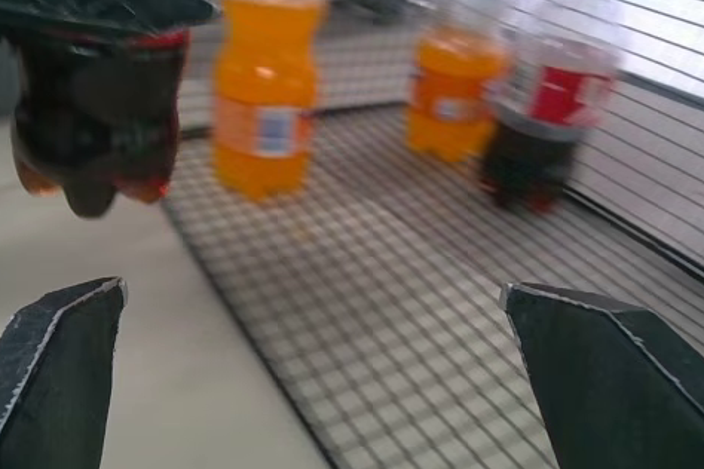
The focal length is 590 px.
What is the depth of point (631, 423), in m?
0.071
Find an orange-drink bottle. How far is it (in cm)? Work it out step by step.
Location: (265, 69)
Opposite edges: (224, 49), (312, 57)
Apparent size = √((312 - 224)² + (57 - 49)²) = 88 px
Physical size ≈ 5.0 cm
Depth = focal length · physical size / apparent size = 590 · 5.0 / 88 = 33.5 cm
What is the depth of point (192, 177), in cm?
38.2
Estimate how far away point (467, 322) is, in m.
0.294
